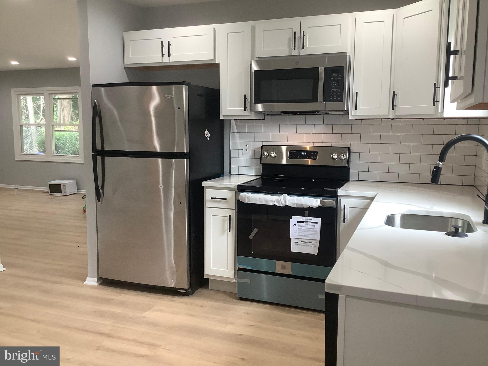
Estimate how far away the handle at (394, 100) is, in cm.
312.1
